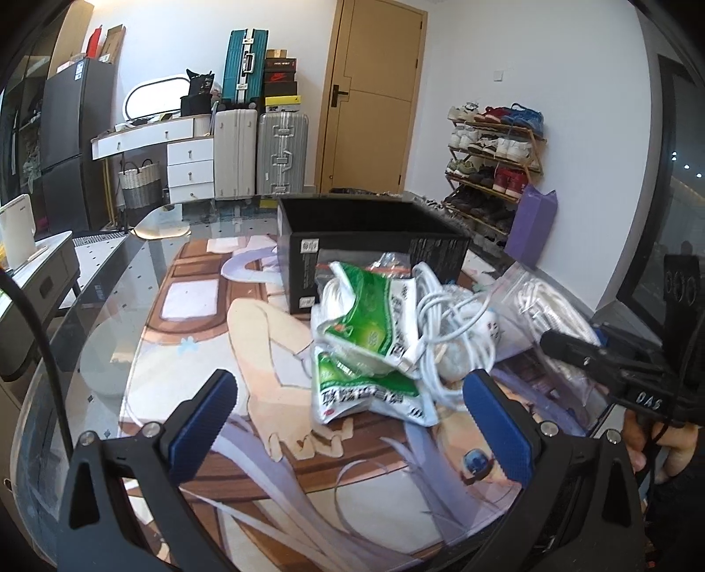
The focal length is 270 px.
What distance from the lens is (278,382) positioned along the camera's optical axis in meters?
0.170

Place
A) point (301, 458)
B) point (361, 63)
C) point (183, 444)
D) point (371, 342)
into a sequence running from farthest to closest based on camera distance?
point (361, 63) → point (371, 342) → point (301, 458) → point (183, 444)

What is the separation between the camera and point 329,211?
1.008 ft

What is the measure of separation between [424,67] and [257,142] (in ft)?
5.944

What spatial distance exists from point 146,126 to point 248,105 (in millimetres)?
738

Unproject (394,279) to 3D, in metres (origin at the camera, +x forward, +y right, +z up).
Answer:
(0.195, 0.032, 0.010)

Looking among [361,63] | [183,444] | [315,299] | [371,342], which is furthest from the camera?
[361,63]

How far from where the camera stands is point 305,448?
0.436 ft

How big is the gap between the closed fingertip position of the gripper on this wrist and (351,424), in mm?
49

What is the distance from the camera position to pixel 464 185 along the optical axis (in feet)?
5.848

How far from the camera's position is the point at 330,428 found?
14.6 centimetres

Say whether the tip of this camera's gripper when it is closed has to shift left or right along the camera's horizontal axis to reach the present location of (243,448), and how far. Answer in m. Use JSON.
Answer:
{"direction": "left", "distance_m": 0.060}

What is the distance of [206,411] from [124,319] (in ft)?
0.638

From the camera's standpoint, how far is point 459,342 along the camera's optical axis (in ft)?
0.528

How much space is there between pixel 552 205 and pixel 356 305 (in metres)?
1.582

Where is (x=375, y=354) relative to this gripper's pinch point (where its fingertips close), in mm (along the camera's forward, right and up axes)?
(23, 14, -1)

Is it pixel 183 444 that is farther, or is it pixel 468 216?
pixel 468 216

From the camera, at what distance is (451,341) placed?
0.529ft

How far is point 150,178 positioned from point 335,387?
209.2 cm

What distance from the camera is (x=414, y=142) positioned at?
2334 millimetres

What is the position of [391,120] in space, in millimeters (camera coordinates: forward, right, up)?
(2185, 390, 1640)

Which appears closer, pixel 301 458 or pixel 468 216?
pixel 301 458

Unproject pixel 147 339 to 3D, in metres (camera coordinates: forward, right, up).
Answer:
(0.176, -0.169, -0.039)

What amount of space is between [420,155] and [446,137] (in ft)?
1.318

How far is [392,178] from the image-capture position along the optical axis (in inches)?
100.41

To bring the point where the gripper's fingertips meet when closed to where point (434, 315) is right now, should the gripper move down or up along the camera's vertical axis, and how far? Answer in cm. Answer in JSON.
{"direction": "up", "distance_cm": 2.0}

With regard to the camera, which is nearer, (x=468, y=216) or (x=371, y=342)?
(x=371, y=342)
